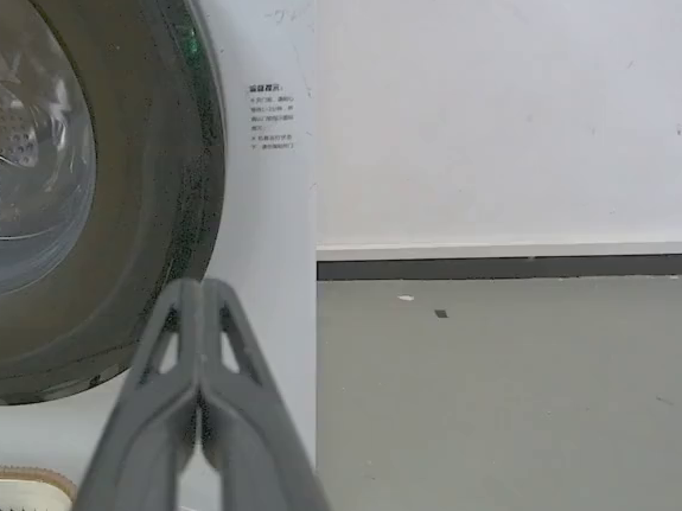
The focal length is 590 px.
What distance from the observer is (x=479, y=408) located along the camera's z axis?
0.834m

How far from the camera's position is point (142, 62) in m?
0.339

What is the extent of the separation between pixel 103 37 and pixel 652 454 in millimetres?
767

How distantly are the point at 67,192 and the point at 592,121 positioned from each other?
2.600 feet

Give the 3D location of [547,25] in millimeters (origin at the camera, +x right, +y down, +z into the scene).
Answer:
(274, -316, 890)

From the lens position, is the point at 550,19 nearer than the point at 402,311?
Yes

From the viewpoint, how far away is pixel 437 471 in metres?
0.739

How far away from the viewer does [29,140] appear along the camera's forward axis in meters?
0.437

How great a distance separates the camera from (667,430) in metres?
0.816

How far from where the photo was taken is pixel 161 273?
42.1 centimetres

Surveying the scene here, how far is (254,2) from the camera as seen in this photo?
362mm

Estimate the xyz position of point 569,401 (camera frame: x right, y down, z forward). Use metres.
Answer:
(0.291, 0.192, 0.853)

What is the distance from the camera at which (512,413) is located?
2.713 ft

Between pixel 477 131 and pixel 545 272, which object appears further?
pixel 545 272

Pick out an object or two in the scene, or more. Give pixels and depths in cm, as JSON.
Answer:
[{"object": "washing machine", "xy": [269, 197], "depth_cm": 43.0}]

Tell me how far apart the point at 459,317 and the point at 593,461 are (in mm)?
300

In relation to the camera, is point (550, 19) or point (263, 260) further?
point (550, 19)

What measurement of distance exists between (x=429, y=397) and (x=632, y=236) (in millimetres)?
468
